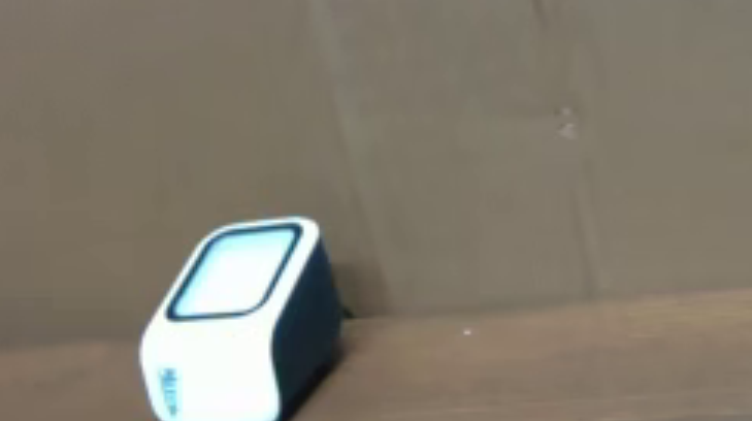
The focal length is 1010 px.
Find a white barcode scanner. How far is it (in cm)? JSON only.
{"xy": [236, 354], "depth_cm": 56.1}
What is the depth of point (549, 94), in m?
0.605
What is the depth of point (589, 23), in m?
0.580
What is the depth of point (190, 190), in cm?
70.8
